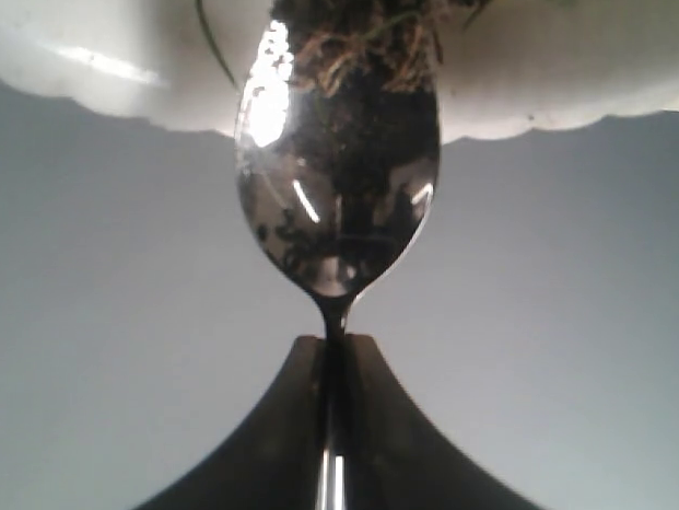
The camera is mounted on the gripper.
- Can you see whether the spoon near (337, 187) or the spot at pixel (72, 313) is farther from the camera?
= spot at pixel (72, 313)
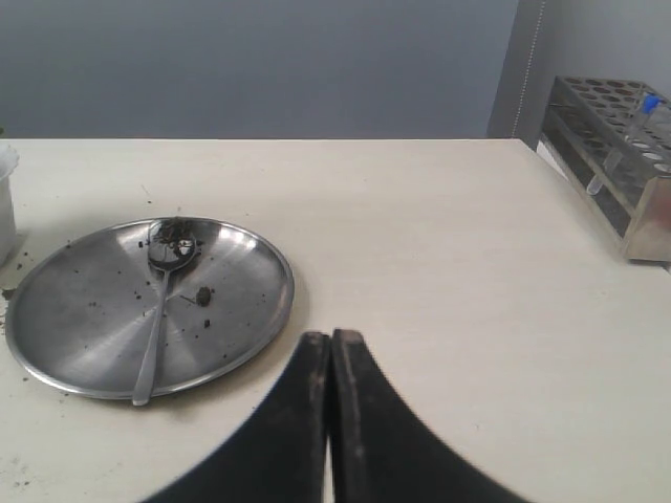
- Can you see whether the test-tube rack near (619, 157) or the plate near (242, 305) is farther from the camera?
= test-tube rack
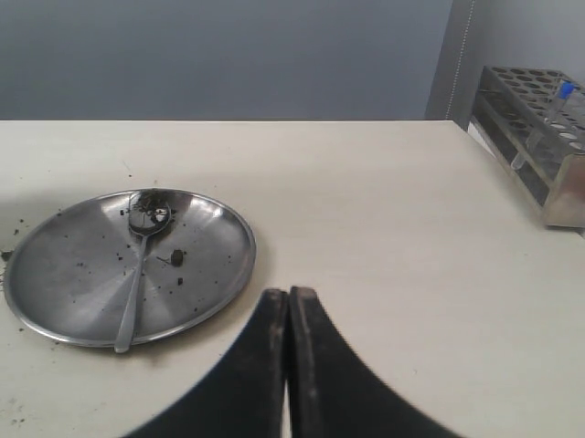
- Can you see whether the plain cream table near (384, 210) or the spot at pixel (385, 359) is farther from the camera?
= plain cream table near (384, 210)
